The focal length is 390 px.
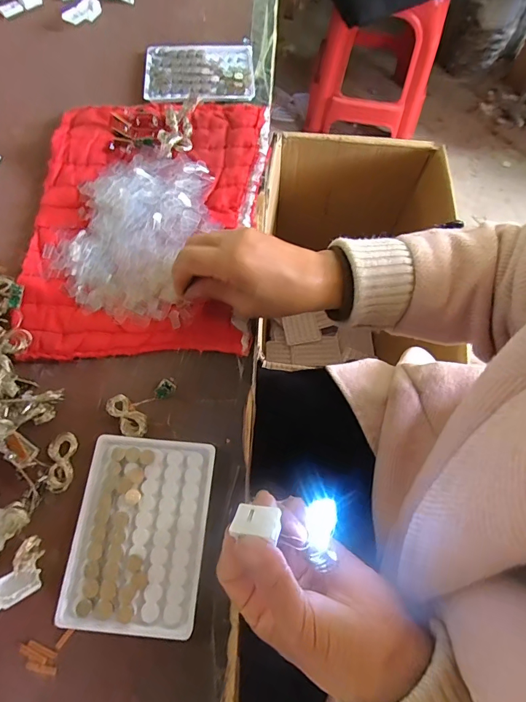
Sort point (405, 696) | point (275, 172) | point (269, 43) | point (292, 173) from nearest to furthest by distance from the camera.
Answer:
point (405, 696), point (269, 43), point (275, 172), point (292, 173)

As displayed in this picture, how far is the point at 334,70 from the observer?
1243 millimetres

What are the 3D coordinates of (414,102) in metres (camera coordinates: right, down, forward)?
(0.510, -0.834, 1.309)

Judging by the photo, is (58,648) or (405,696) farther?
(58,648)

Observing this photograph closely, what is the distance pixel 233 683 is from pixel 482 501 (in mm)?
214

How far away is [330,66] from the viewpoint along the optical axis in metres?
1.250

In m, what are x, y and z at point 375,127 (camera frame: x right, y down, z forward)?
(0.391, -0.779, 1.357)

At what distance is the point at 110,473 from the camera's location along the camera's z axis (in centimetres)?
30.0

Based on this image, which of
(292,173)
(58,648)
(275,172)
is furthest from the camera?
(292,173)

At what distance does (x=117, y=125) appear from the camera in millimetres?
427

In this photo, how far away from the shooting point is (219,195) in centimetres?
40.6

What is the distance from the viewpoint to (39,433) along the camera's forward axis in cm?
32.0

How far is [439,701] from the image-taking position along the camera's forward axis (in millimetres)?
207

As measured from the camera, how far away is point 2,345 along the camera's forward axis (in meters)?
0.336

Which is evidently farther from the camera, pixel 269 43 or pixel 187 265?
pixel 269 43

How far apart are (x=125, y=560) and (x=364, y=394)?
0.977 ft

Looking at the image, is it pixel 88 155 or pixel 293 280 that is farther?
pixel 88 155

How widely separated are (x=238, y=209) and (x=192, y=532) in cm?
30.3

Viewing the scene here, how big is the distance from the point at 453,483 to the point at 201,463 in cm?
18.2

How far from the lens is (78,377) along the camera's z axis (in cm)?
33.8

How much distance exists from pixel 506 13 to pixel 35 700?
219.0 centimetres

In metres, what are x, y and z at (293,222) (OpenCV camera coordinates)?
(0.074, -0.311, 0.942)

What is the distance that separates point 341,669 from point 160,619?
13.2 cm
